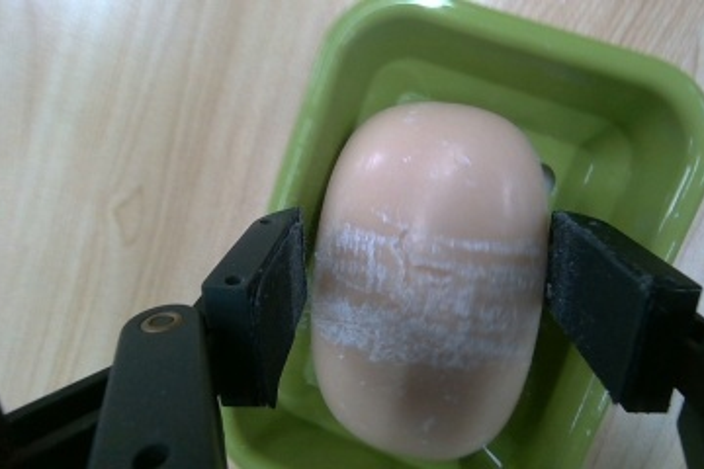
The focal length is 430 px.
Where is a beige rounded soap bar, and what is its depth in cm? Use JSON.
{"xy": [431, 255], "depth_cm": 8.2}
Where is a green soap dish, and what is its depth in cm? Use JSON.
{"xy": [609, 110], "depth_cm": 10.3}
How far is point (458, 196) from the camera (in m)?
0.082
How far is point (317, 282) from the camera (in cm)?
9.3
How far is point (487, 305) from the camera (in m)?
0.083
